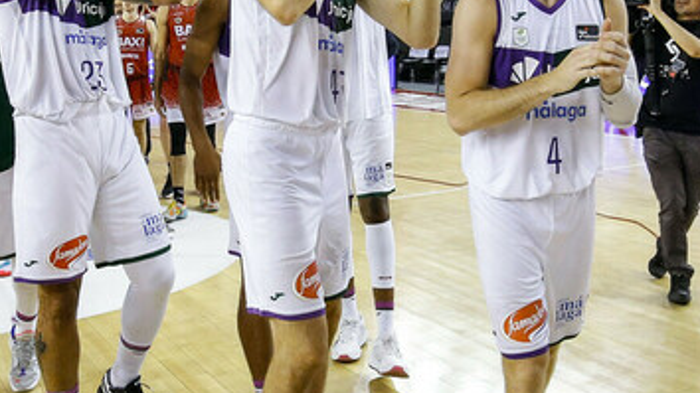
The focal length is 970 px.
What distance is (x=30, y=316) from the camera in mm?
4691

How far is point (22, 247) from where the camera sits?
11.5 feet

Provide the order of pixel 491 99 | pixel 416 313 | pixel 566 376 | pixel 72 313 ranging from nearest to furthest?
pixel 491 99
pixel 72 313
pixel 566 376
pixel 416 313

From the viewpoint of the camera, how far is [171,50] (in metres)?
9.04

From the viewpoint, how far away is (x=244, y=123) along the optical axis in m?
3.01

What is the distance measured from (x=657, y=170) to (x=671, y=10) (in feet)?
3.16

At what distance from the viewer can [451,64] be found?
294cm

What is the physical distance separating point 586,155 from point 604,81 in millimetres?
317

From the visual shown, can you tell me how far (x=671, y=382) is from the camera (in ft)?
15.1

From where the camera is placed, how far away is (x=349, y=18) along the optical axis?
313 centimetres

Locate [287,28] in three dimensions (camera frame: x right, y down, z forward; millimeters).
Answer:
(-193, -516, 2959)

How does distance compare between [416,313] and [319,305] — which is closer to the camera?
[319,305]

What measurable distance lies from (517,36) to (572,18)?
0.59 ft

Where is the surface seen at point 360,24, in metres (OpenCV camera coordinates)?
(0.05, -0.84, 4.72)

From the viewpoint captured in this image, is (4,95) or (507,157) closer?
(507,157)

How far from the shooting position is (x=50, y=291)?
3490 mm

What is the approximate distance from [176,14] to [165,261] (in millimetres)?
5677

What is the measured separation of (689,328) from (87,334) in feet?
10.8

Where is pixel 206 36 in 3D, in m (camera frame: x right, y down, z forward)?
(-0.56, -0.63, 3.77)

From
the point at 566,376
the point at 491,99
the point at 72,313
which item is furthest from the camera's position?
the point at 566,376

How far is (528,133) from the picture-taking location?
2916 millimetres

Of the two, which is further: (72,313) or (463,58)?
(72,313)

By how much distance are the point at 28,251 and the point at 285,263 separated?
3.70 ft
